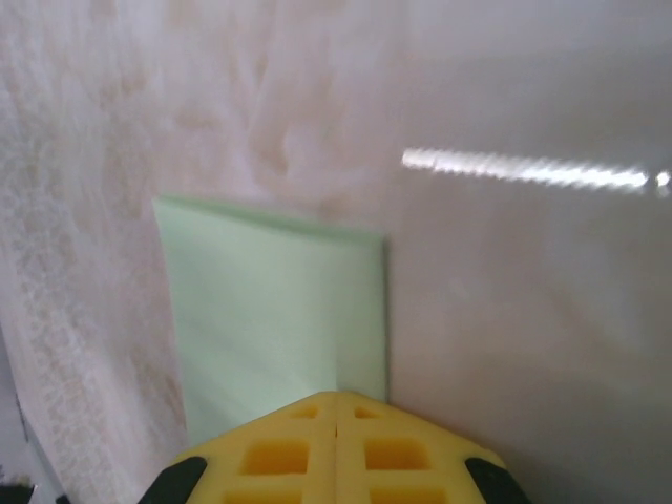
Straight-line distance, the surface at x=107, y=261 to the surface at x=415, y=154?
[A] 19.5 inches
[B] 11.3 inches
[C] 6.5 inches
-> C
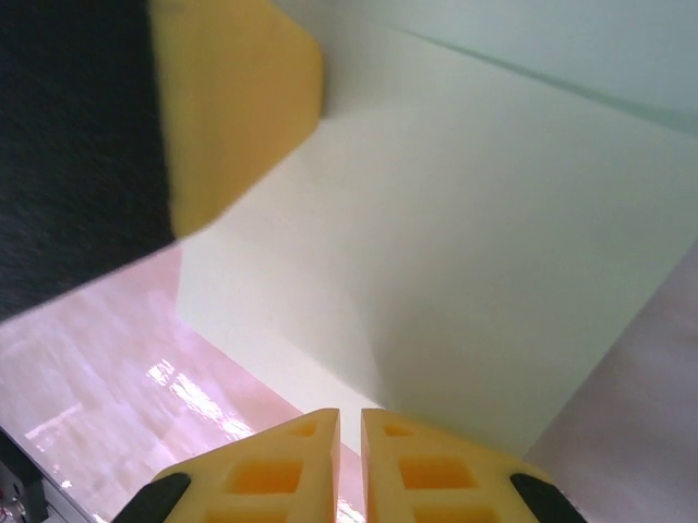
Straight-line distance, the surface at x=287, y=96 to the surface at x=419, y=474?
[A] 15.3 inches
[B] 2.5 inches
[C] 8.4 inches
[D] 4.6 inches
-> B
